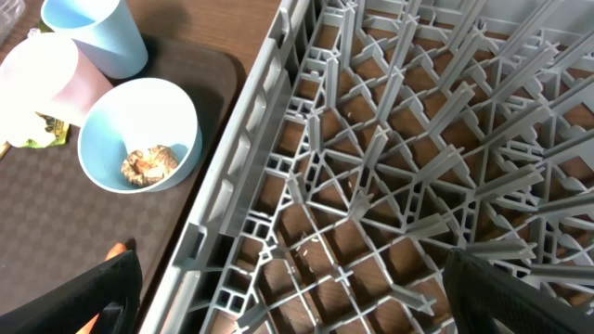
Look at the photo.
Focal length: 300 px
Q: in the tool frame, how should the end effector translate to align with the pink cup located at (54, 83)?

22.4 cm left and 2.5 cm up.

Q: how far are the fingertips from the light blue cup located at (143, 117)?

Distance is 29.7 cm.

